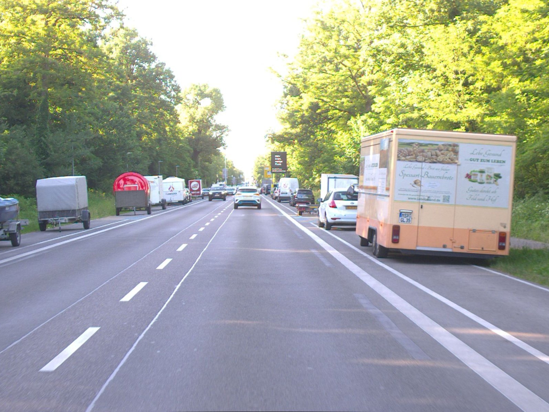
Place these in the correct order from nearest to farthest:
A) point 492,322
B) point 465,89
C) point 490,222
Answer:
point 492,322
point 490,222
point 465,89

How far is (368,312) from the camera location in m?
14.2

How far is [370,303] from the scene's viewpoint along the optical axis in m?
15.3

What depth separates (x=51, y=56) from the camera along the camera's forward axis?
239ft

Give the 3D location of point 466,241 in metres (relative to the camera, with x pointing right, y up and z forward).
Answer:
(3.88, -0.72, 23.74)

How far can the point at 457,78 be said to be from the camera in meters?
60.8

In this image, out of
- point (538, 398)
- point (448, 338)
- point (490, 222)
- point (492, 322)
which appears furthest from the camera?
point (490, 222)

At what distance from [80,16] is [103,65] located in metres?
3.47

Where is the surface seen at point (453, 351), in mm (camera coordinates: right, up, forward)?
(1681, -1354, 11058)

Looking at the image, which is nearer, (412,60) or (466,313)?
(466,313)

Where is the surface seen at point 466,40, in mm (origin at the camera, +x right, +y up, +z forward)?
(9312, 7990, 57158)

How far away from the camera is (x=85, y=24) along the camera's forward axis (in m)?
71.5

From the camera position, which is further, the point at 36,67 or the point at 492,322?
the point at 36,67

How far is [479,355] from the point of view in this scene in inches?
424

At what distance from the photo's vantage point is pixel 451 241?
933 inches

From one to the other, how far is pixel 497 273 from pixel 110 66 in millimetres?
57701

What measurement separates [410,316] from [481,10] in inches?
1915

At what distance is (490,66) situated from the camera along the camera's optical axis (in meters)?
58.3

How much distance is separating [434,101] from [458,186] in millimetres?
34903

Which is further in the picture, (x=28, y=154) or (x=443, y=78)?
(x=28, y=154)

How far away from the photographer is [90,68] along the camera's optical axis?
74.6 m

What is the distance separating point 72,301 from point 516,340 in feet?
20.5

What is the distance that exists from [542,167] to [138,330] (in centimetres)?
3167
